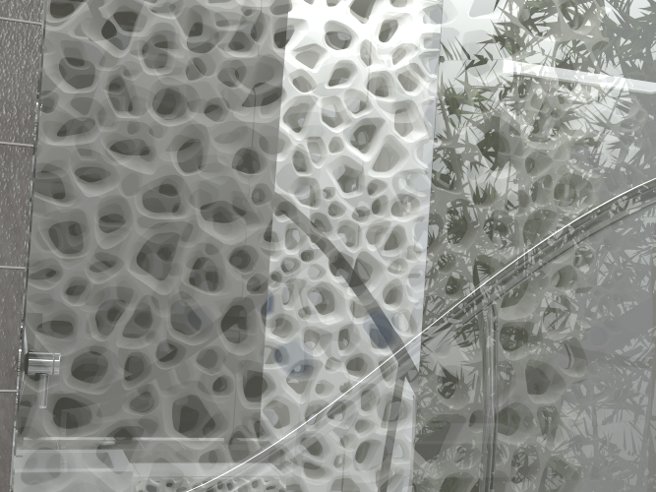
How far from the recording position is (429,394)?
1107 millimetres

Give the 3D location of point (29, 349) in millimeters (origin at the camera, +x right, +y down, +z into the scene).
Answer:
(-325, 113, 940)

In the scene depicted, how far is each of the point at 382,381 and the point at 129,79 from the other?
47 centimetres

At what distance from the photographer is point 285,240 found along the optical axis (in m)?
1.04

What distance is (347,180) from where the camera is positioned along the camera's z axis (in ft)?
3.50

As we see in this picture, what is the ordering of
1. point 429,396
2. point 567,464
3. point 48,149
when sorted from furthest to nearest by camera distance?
1. point 567,464
2. point 429,396
3. point 48,149

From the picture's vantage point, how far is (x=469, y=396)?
3.70 feet

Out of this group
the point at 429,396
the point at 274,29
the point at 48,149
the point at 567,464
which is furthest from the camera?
the point at 567,464

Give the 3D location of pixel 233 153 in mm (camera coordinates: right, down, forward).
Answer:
(-111, -108, 1017)

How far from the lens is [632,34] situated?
1.21 metres

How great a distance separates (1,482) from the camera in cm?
93

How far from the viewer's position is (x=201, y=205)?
3.30 ft

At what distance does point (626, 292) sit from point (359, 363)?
40 cm

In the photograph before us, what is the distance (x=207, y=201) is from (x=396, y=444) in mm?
385

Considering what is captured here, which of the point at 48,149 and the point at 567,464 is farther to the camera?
the point at 567,464

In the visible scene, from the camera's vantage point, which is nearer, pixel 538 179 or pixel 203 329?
pixel 203 329

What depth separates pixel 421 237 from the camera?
1.10 metres

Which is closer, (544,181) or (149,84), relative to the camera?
(149,84)

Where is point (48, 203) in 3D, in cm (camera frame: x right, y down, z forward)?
(-31, -5, 95)

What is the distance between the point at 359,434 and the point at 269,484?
0.41 ft

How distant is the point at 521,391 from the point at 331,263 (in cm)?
32

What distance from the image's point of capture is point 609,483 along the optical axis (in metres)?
1.20

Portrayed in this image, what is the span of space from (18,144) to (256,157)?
27cm
